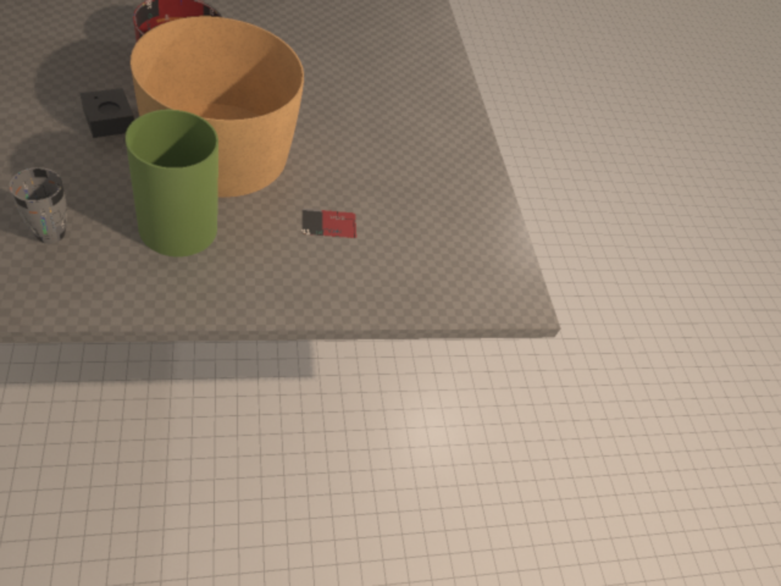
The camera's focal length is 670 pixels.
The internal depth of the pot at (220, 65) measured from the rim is 157 mm.
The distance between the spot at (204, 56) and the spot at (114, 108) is 167 mm.
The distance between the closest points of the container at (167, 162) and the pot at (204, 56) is 7 mm.
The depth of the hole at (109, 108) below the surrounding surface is 6 mm.
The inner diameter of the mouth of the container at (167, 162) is 108 mm.
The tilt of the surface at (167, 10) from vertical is 1°.
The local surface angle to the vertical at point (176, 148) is 0°.
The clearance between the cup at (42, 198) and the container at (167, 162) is 85 mm.
